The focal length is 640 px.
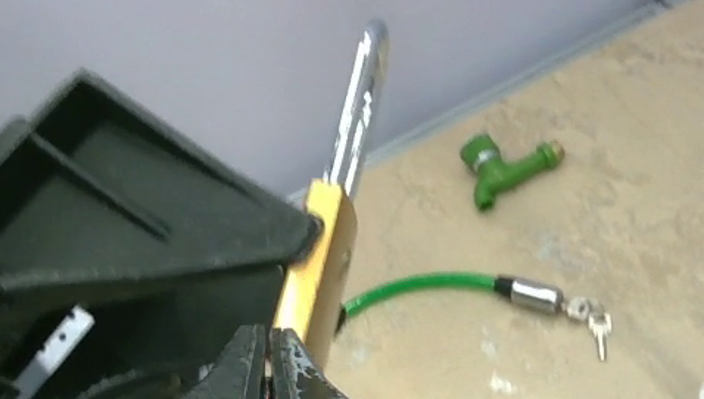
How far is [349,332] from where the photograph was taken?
0.637m

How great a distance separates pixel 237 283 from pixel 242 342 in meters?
0.098

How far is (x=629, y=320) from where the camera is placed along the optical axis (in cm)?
56.2

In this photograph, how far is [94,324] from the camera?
21.8cm

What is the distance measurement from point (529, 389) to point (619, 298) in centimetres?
11.5

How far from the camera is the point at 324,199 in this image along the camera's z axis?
16.6 cm

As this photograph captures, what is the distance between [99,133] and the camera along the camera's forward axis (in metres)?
0.177

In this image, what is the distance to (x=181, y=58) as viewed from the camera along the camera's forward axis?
0.695 m

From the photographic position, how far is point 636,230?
62.0 centimetres

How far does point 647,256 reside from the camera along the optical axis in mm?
598

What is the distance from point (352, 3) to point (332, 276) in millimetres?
616

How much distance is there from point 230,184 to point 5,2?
559 mm

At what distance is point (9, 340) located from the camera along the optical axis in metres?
0.189

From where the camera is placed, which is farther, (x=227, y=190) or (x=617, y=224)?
(x=617, y=224)

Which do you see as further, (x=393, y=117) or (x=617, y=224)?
(x=393, y=117)

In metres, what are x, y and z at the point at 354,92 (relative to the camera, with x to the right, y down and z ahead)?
(0.000, -0.031, 0.187)

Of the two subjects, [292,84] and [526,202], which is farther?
[292,84]

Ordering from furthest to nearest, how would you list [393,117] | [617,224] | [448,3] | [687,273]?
[393,117] → [448,3] → [617,224] → [687,273]

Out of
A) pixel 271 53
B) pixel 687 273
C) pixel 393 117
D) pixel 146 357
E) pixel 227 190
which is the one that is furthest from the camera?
pixel 393 117

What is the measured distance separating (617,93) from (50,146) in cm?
70.0

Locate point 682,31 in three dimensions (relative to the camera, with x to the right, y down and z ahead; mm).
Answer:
(374, -190, 785)

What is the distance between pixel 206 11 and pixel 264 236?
573mm

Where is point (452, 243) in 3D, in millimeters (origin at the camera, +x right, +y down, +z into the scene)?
(101, 46, 674)
